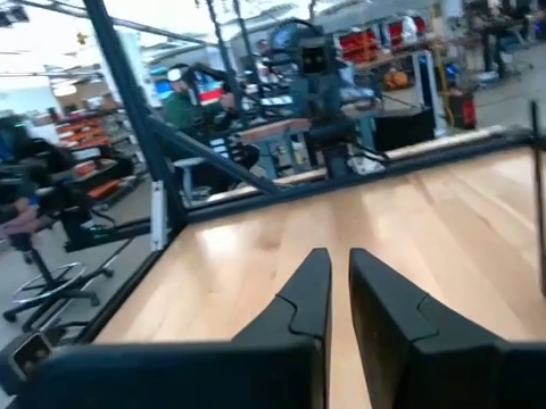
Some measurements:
Tell me which of the spot at pixel column 490, row 41 and the spot at pixel column 146, row 307 sits nearer to the lens.
1. the spot at pixel column 490, row 41
2. the spot at pixel column 146, row 307
2.
Which sits in front relative to the camera, the spot at pixel column 48, row 46 or the spot at pixel column 71, row 309?
1. the spot at pixel column 71, row 309
2. the spot at pixel column 48, row 46
1.
Please tell me the depth of the spot at pixel column 48, row 332 as seen from the camera.
1. 1.4 feet
2. 1.0 feet
1.
